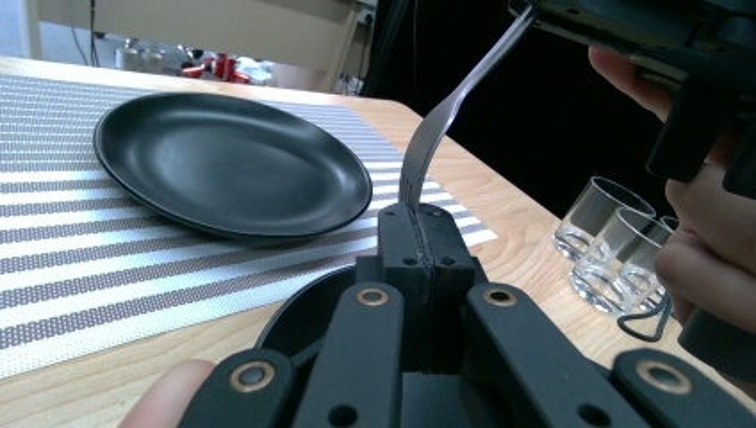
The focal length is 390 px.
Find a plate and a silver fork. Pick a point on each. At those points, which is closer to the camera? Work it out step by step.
Plate: at (221, 161), depth ≈ 32.5 cm
Silver fork: at (512, 36), depth ≈ 11.0 cm
Comparison: 11.0 < 32.5
Answer: silver fork
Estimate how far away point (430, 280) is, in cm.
8.2
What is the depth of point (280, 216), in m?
0.293
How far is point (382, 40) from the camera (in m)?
1.489
